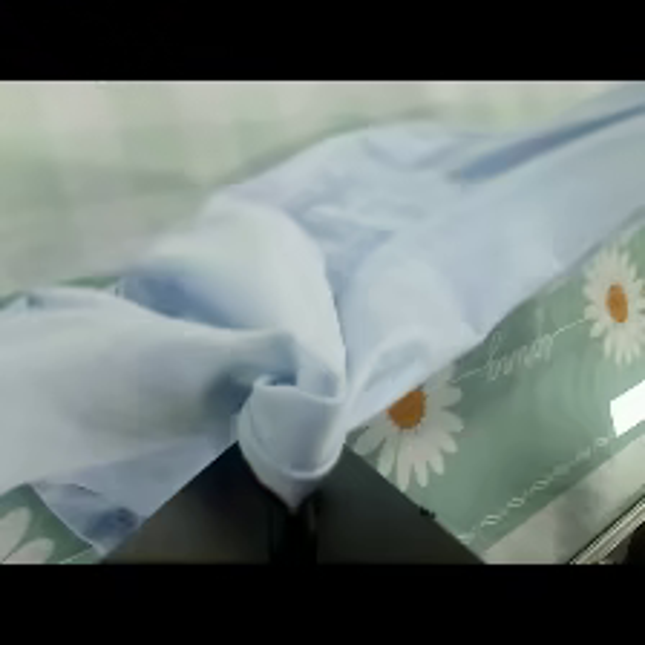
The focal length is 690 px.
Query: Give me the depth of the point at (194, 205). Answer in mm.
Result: 396 millimetres.
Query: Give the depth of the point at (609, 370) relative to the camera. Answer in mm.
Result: 647 millimetres.
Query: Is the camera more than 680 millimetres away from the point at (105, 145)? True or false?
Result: False.
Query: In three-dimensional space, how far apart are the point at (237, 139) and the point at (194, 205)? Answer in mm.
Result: 56 millimetres.
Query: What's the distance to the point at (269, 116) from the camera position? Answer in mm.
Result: 437 millimetres.
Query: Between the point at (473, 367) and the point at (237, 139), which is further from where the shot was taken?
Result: The point at (473, 367).
